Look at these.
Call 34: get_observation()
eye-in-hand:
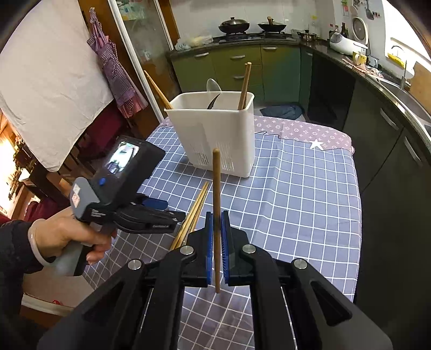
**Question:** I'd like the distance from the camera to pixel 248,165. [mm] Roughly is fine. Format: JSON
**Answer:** {"estimate_mm": 302}

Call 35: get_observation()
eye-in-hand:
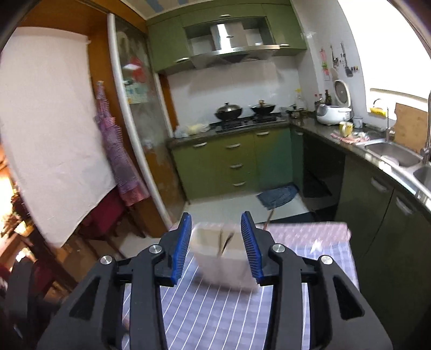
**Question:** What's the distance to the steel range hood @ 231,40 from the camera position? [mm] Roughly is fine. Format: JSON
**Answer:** {"estimate_mm": 1373}

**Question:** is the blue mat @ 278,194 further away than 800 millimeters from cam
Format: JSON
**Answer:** {"estimate": true}

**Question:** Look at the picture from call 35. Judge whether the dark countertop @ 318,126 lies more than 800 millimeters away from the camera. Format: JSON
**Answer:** {"estimate": true}

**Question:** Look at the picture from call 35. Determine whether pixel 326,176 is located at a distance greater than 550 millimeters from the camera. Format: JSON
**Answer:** {"estimate": true}

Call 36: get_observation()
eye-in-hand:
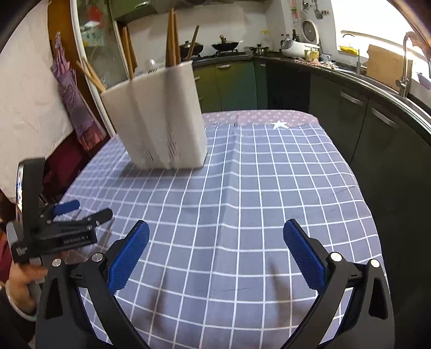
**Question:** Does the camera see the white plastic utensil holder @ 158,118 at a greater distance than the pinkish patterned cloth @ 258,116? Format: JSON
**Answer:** {"estimate": false}

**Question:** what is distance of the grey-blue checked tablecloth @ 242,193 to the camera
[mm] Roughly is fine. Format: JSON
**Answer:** {"estimate_mm": 214}

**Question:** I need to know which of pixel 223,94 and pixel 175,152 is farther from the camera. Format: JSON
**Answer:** {"estimate": "pixel 223,94"}

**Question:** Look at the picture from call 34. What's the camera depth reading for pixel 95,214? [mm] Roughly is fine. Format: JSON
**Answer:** {"estimate_mm": 133}

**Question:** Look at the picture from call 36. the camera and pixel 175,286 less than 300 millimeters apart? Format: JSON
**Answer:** {"estimate": true}

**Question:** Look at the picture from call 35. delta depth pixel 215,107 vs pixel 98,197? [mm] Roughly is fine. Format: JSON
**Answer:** {"estimate_mm": 1009}

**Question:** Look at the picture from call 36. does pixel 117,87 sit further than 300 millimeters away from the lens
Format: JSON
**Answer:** {"estimate": false}

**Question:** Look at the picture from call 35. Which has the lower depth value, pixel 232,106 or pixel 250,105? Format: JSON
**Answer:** {"estimate": "pixel 232,106"}

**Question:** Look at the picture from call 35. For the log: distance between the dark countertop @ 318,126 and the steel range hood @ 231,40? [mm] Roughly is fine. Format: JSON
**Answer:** {"estimate_mm": 1307}

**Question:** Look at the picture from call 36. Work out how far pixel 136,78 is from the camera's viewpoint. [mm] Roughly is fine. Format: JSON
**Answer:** {"estimate_mm": 164}

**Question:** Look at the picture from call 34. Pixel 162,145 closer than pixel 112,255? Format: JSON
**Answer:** {"estimate": false}

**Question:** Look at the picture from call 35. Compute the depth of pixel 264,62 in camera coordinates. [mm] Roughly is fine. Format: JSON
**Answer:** {"estimate_mm": 1704}

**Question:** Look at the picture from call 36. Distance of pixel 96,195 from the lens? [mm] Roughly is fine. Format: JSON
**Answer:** {"estimate_mm": 262}

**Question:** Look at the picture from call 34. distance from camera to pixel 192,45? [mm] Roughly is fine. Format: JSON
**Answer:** {"estimate_mm": 1348}

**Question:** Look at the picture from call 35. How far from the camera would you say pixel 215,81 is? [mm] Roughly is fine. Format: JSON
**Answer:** {"estimate_mm": 1871}

